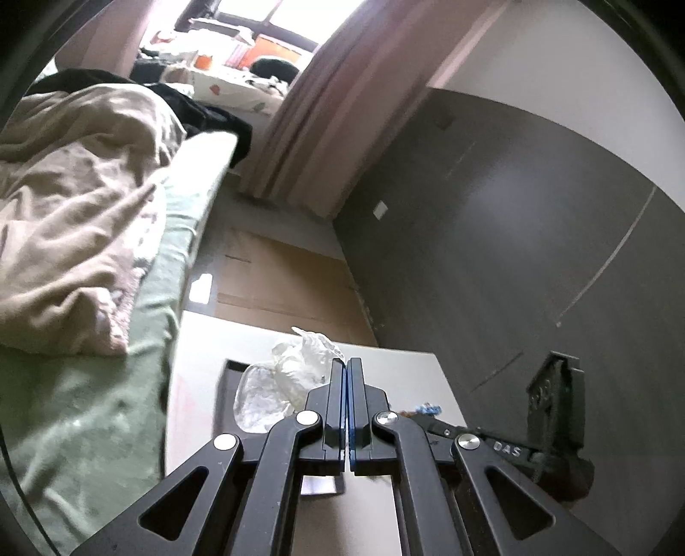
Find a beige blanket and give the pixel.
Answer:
[73, 214]

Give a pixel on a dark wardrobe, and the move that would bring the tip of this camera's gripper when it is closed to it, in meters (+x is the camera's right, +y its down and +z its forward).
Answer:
(514, 240), offset (0.548, -0.219, 0.579)

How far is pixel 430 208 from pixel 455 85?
83.0cm

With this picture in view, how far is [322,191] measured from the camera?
1559 millimetres

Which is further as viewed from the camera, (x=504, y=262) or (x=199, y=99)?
(x=199, y=99)

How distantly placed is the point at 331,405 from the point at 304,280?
1143 millimetres

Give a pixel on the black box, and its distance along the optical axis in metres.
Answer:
(227,398), 0.201 metres

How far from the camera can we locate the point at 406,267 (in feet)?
3.656

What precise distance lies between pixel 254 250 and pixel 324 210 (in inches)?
25.94

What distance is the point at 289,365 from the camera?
0.136 m

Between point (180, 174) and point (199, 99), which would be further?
point (199, 99)

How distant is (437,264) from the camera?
0.975 meters

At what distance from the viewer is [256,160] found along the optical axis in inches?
49.88

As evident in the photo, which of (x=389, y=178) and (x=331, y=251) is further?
(x=331, y=251)

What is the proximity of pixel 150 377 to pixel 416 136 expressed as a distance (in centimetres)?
152.1

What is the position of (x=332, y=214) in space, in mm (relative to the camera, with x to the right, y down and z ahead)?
(-80, -566, 1740)

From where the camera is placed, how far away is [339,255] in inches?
61.22

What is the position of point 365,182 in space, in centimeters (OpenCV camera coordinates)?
(13.4, -72.1, 154.7)

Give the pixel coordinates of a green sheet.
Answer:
[86,406]

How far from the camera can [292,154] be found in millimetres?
1297

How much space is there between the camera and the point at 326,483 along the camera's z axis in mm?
190
